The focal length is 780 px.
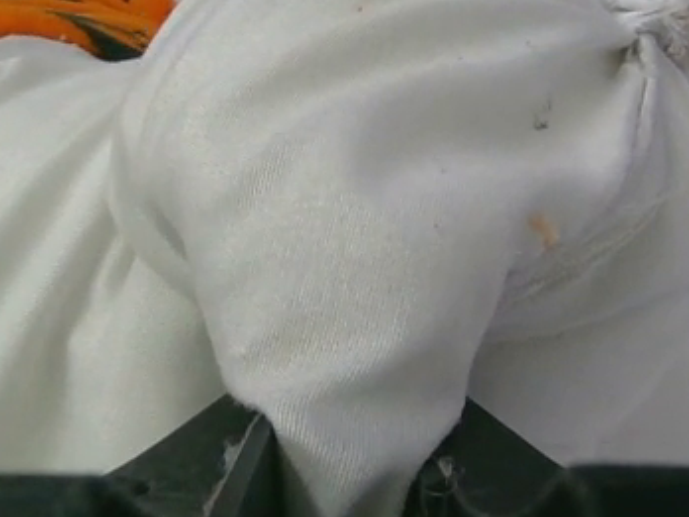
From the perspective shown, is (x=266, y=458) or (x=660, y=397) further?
(x=660, y=397)

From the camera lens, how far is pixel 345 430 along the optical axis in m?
0.087

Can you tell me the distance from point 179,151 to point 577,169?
0.193ft

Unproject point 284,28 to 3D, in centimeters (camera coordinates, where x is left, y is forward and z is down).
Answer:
(0.9, 11.6, -3.4)

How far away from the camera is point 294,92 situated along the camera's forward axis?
111 mm

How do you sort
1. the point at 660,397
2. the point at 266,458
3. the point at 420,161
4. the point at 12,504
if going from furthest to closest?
the point at 660,397, the point at 420,161, the point at 266,458, the point at 12,504

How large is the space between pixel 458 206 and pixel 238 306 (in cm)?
3.1

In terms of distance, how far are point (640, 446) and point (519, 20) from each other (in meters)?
0.241

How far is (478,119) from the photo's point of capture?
11.1 centimetres

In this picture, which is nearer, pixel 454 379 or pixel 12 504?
pixel 12 504

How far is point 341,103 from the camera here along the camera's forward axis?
0.107 meters

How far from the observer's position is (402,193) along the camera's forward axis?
10.1cm

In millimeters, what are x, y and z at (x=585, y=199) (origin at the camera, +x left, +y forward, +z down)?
(-35, 113, -9)

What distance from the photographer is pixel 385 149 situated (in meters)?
0.104

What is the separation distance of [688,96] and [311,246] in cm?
7.5

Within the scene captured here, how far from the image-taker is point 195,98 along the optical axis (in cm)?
11.7

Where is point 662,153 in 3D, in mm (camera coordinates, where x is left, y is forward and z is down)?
(-52, 125, -17)

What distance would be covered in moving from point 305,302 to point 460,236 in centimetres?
2.1

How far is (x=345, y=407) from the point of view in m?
0.088

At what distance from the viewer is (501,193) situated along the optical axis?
0.106 metres

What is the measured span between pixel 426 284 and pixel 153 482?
0.039 meters

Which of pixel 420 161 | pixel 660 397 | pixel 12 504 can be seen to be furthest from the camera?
pixel 660 397

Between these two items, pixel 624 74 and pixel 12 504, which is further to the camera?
pixel 624 74
